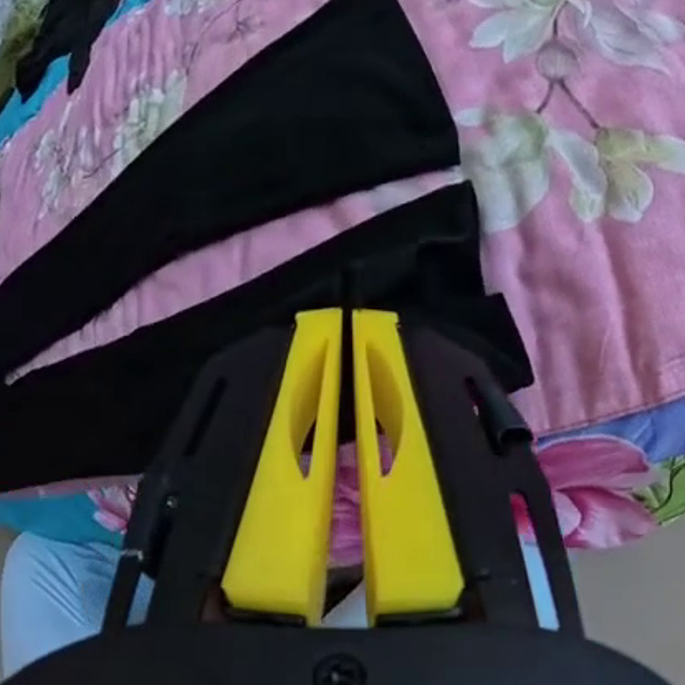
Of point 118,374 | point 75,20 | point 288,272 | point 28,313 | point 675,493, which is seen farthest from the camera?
point 75,20

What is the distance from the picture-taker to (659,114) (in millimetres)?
194

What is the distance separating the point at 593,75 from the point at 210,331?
30.9 cm

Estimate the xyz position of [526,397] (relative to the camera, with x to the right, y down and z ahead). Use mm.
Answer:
(94, 29, 227)

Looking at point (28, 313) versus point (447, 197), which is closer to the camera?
point (447, 197)

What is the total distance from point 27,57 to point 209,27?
76.4 centimetres

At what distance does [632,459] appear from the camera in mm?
206

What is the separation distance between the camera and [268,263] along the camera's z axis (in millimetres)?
321

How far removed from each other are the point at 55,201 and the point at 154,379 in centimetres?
41.9

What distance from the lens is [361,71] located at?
30.9 cm

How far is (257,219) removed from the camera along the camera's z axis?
1.089ft

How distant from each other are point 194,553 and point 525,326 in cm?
20.5

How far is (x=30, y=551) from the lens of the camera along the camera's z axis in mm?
517

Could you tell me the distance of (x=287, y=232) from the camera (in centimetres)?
31.9

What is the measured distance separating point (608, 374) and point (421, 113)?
0.643 feet

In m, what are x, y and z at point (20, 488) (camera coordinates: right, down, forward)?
(-0.406, 0.191, 0.492)

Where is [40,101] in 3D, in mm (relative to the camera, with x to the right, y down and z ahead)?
(-640, -496, 774)

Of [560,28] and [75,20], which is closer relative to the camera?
[560,28]

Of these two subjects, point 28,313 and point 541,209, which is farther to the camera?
point 28,313

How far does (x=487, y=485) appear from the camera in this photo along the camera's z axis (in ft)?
0.241

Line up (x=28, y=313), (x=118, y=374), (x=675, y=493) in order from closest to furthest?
(x=675, y=493), (x=118, y=374), (x=28, y=313)

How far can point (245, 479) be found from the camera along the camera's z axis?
75 mm

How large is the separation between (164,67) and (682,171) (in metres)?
0.555
